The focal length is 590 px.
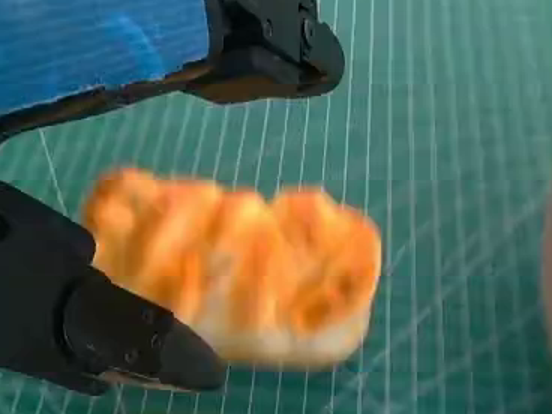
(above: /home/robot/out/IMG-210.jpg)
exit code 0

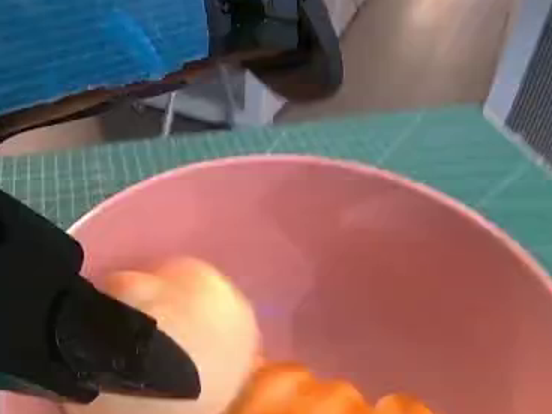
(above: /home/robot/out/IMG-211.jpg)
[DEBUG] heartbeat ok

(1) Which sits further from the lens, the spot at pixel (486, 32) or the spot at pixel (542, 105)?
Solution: The spot at pixel (486, 32) is further.
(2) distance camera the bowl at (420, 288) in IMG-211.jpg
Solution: 10.6 inches from the camera.
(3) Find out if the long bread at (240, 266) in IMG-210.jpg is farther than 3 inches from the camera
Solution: Yes
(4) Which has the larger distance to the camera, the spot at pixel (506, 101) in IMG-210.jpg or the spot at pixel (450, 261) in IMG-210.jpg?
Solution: The spot at pixel (506, 101) in IMG-210.jpg, it's more distant.
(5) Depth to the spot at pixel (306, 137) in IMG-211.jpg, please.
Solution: Depth: 18.5 inches.
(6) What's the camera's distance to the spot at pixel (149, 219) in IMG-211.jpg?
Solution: The spot at pixel (149, 219) in IMG-211.jpg sits about 9.9 inches away.
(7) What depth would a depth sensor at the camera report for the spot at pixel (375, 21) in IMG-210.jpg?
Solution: Depth: 12.8 inches.
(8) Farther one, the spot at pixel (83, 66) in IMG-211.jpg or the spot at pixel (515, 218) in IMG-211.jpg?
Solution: I think the spot at pixel (515, 218) in IMG-211.jpg.
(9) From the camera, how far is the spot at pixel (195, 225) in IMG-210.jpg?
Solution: Around 7.3 inches.
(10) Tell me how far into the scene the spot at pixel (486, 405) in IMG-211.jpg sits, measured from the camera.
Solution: Roughly 8.9 inches from the viewpoint.
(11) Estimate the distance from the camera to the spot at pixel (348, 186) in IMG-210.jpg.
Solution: Maybe 10.5 inches.
